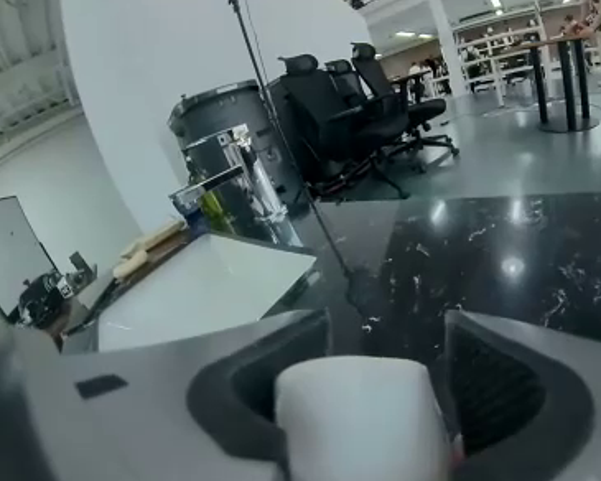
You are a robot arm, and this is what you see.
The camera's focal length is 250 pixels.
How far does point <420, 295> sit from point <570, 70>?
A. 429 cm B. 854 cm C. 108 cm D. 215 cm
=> D
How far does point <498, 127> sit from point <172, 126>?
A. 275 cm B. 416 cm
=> A
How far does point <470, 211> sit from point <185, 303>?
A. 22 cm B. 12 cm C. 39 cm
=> C
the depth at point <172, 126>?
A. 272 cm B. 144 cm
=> B
